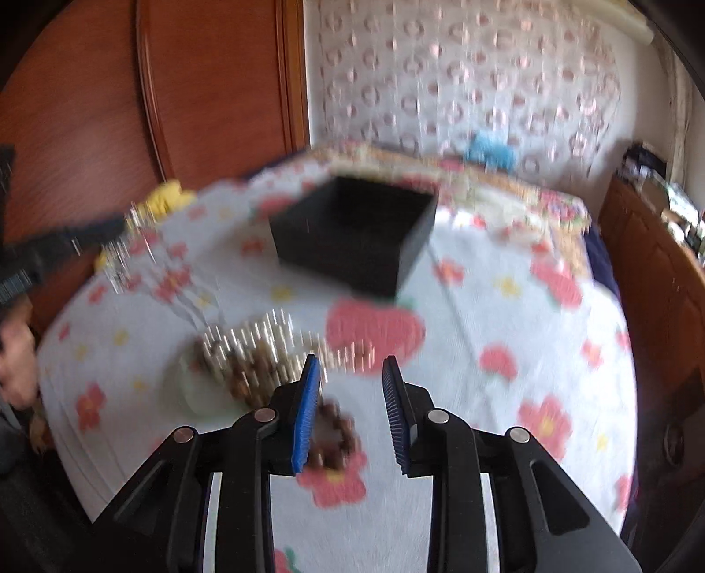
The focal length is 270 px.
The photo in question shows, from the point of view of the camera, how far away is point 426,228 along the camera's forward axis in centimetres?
25.3

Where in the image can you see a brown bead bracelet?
[333,433]

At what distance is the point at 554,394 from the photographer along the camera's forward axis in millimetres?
164

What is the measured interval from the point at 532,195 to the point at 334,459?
1.35 meters

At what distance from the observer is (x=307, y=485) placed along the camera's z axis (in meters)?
0.14

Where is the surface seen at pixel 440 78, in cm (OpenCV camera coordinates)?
(62.0, -152.8, 136.0)

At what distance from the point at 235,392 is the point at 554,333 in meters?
0.28

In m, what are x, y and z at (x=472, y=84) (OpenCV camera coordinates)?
(0.831, -1.462, 1.296)

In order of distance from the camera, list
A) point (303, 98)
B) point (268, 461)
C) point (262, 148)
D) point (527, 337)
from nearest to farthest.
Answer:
1. point (268, 461)
2. point (527, 337)
3. point (262, 148)
4. point (303, 98)

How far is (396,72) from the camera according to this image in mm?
1447

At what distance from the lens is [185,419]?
0.16m

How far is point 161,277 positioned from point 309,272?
0.19 metres

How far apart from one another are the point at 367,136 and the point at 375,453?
7.465 ft

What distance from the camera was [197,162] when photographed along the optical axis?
81.9cm

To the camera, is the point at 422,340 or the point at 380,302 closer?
the point at 422,340

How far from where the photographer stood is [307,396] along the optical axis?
3.52 inches

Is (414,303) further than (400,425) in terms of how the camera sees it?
Yes

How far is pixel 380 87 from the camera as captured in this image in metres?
1.59
